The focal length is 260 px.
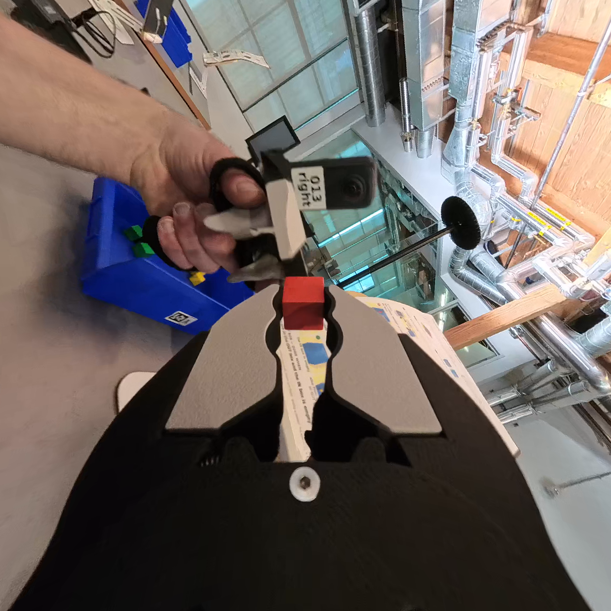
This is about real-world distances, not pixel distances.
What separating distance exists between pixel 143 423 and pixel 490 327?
2961 mm

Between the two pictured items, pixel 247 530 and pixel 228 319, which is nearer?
pixel 247 530

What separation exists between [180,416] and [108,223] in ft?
1.227

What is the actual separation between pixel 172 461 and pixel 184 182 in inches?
8.55

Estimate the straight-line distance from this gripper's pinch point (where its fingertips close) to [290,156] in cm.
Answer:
549.2

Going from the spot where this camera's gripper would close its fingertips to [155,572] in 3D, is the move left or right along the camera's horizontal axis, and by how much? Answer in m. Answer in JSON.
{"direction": "left", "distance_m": 0.022}

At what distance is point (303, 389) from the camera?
0.969ft

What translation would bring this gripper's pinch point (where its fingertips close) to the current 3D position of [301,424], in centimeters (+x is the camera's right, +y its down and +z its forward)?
(-0.4, 13.2, 12.4)

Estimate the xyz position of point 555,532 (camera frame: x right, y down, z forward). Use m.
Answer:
(2.895, 2.633, 2.969)

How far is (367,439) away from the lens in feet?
0.198

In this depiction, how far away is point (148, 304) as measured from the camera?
360 mm

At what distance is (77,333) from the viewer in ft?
0.941

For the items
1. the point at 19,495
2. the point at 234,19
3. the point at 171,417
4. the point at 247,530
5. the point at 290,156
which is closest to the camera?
the point at 247,530

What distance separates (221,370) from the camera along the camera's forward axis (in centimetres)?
7.8

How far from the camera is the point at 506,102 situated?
241.1 cm

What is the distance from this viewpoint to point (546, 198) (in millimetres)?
2866

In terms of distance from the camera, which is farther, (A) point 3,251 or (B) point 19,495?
(A) point 3,251

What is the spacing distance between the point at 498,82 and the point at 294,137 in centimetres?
236.2

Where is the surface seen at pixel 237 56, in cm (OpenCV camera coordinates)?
(-46.9, -172.5, 177.6)

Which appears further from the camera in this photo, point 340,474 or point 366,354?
point 366,354

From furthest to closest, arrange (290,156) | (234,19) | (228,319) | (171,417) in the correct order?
(290,156) → (234,19) → (228,319) → (171,417)

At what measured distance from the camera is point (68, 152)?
207mm

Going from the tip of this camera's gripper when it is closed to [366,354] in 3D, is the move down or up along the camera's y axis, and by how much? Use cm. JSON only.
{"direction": "down", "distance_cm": 2.5}

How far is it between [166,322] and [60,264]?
0.148 m

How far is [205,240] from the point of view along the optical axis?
0.197 m

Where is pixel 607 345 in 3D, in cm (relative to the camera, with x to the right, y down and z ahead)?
(249.5, 32.8, 212.1)

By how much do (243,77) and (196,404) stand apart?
214.83 inches
